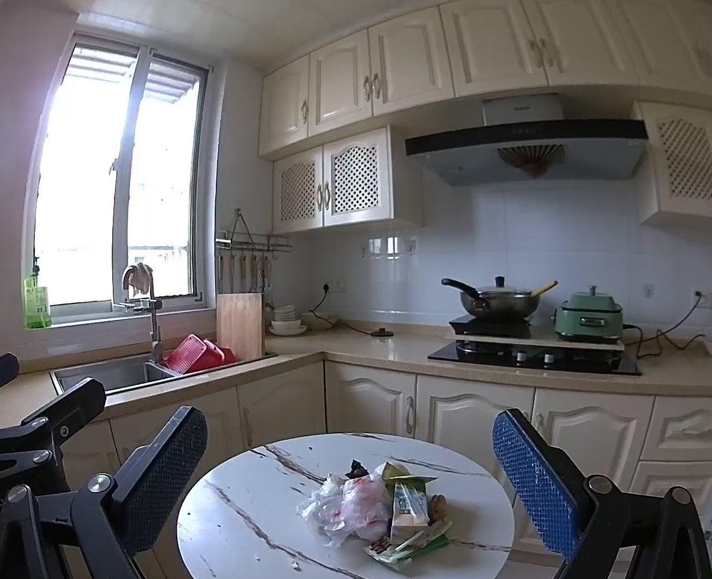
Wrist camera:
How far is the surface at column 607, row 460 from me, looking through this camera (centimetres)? The camera is 71.2 centimetres from the surface at column 607, row 460.
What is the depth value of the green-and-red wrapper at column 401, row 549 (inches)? About 13.3 inches from the camera.
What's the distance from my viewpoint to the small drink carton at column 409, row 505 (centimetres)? 39.5 centimetres or so.
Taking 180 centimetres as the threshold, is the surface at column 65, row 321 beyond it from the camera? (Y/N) N.
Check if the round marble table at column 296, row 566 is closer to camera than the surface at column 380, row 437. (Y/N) Y.
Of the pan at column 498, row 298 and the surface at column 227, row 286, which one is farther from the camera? The surface at column 227, row 286 is the more distant one.
